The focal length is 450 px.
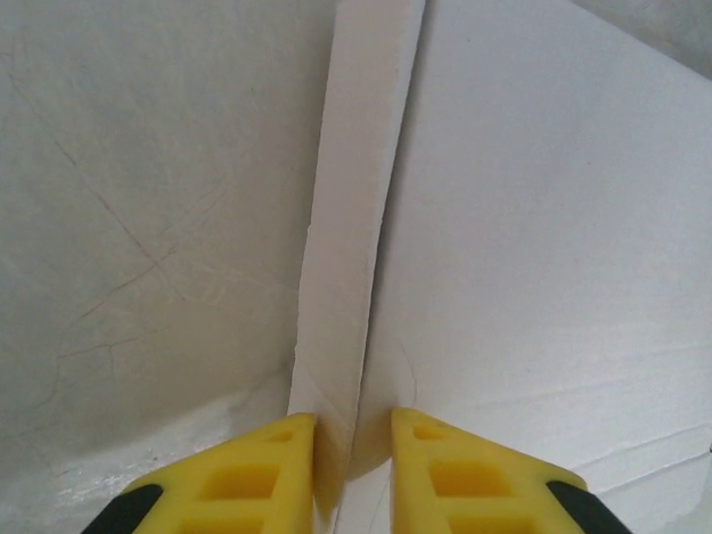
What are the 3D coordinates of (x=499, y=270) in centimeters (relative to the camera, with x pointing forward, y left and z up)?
(10.8, -3.4, -0.1)

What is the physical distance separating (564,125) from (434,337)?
0.197 feet

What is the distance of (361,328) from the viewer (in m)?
0.084

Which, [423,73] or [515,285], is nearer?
[423,73]

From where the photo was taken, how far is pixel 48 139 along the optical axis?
0.072 meters

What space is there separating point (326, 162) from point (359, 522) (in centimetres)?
8.2

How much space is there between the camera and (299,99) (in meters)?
0.093

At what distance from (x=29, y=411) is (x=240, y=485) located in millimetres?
43

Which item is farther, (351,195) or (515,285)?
(515,285)

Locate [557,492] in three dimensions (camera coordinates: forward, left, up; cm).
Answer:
(6.1, -2.7, -3.1)

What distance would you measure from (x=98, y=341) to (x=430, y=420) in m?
0.064

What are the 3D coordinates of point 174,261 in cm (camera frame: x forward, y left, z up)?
(8.7, 3.6, 0.1)

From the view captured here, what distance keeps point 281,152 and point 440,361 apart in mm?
59

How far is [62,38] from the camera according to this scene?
2.77 inches

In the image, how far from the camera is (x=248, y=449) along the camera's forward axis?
7.3cm

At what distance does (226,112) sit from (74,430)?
6.9 centimetres

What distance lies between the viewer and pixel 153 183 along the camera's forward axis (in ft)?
0.270

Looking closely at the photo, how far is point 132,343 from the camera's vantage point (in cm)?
8.7

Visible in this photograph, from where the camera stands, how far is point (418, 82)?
0.273ft

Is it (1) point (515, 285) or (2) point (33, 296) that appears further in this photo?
(1) point (515, 285)

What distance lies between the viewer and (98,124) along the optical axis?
2.97 inches
